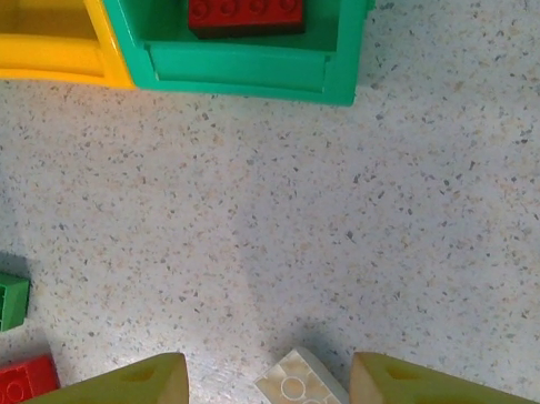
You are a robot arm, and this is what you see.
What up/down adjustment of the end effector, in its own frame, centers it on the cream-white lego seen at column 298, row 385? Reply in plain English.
In the gripper's frame, the vertical correction needed to align with the cream-white lego seen at column 298, row 385 is 114 millimetres down.
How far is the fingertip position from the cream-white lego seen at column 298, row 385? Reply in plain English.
About 153 millimetres.
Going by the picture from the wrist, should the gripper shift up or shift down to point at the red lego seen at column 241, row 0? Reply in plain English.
Up.
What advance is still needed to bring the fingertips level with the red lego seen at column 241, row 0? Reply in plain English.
192 millimetres or so.
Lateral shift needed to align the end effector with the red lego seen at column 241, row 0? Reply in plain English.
For the red lego seen at column 241, row 0: 13 millimetres to the left.
